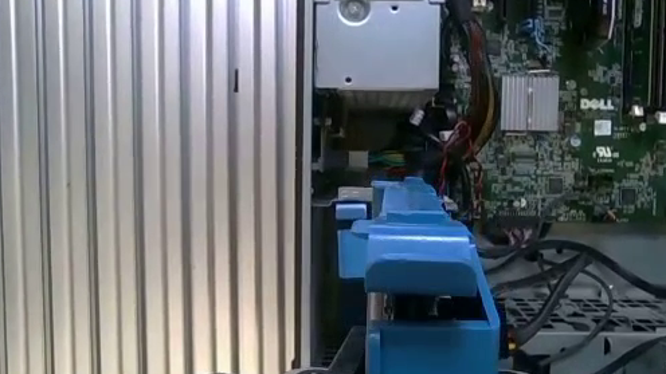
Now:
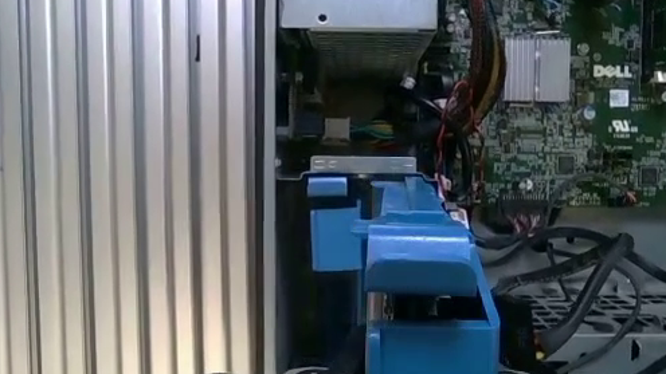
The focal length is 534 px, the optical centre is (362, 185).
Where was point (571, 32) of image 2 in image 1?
[560, 71]
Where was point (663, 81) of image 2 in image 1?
[639, 114]
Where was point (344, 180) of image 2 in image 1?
[364, 206]
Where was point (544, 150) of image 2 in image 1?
[536, 173]
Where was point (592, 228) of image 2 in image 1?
[578, 241]
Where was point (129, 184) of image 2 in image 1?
[177, 199]
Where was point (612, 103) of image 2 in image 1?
[597, 132]
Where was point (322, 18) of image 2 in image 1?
[348, 80]
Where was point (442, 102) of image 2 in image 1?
[446, 134]
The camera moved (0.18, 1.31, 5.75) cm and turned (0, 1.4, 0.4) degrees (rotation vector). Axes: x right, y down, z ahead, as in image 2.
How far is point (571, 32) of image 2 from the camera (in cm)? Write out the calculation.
In image 1: (560, 71)
Lens distortion: small
With the camera's turn undone = (560, 71) rotated by (0, -1.4, -0.4) degrees = (544, 71)
Shift in y = 71 - 32 = 39 px
Pixels from centre = 71 - 185 = -114 px
Depth = (focal length · move down - pixels from centre · move ahead) / shift = (534 · 1.31 - (-114) · 5.75) / 39 = (699.54 - (-655.5)) / 39 = 1355.04 / 39 = 34.7 cm
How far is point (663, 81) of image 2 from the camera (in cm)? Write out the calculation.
In image 1: (639, 114)
Lens distortion: small
With the camera's turn undone = (639, 114) rotated by (0, -1.4, -0.4) degrees = (622, 113)
Shift in x = 622 - 663 = -41 px
Pixels from centre = 622 - 362 = 260 px
Depth = (focal length · move right - pixels from centre · move ahead) / shift = (534 · 0.18 - 260 · 5.75) / (-41) = (96.12 - 1495) / (-41) = -1398.88 / (-41) = 34.1 cm
